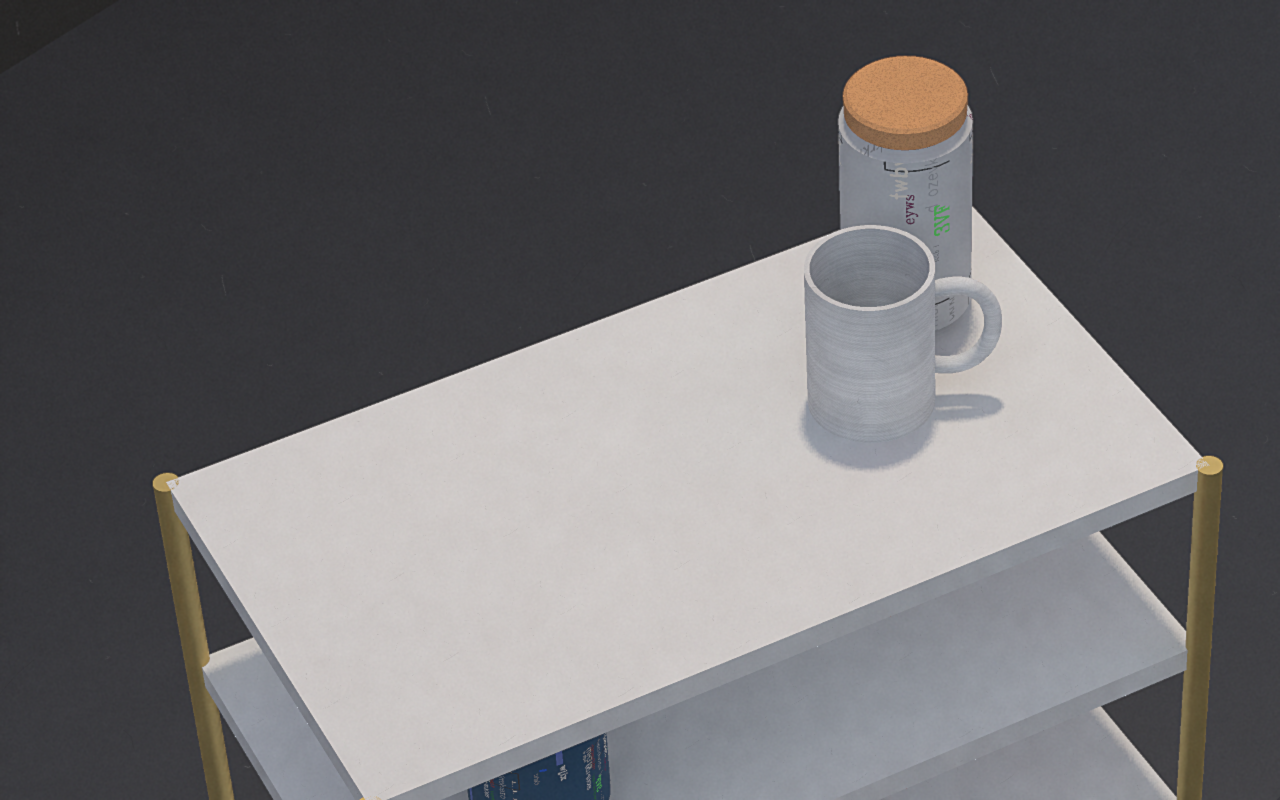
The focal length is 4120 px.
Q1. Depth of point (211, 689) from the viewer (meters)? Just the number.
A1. 2.4

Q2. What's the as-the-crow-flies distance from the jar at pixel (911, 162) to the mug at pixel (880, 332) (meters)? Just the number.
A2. 0.1

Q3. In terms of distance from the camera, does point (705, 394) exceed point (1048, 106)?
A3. No.

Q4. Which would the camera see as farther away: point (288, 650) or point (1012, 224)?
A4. point (1012, 224)

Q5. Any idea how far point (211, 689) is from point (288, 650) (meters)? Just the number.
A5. 0.2

